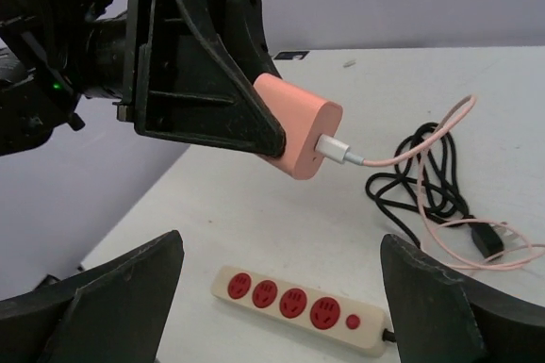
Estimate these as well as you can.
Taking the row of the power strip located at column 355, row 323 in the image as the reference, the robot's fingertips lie above it.
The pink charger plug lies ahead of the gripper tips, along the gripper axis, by 5.9 centimeters.
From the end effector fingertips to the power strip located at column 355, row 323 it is 27.1 centimeters.
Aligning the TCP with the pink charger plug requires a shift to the right.
